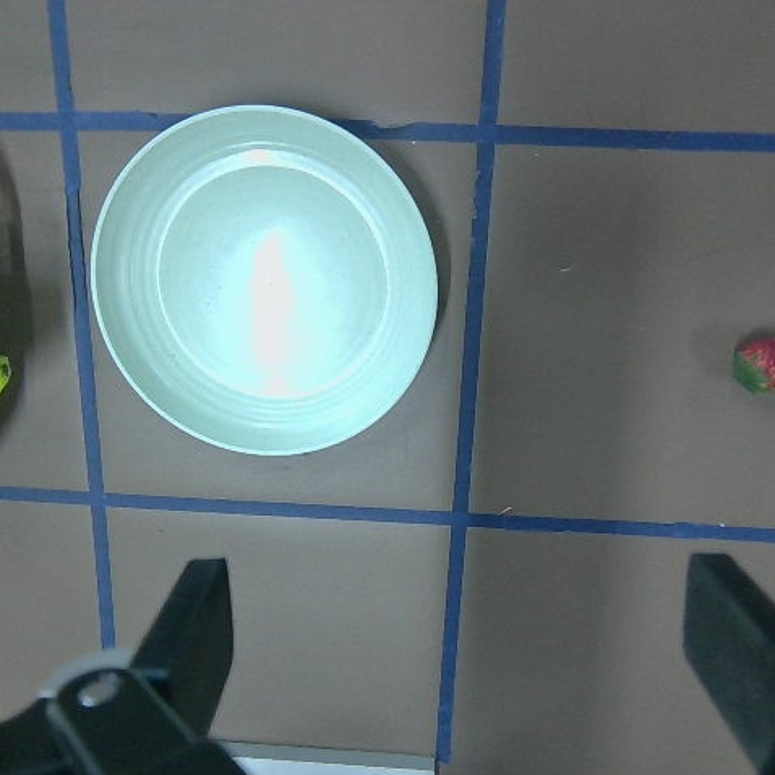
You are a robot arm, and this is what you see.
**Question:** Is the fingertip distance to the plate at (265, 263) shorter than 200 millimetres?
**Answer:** No.

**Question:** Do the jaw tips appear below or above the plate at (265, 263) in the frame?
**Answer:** Below.

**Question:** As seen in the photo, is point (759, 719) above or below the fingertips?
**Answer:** Below.

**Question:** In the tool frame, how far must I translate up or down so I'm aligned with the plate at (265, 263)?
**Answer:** 50 millimetres up.

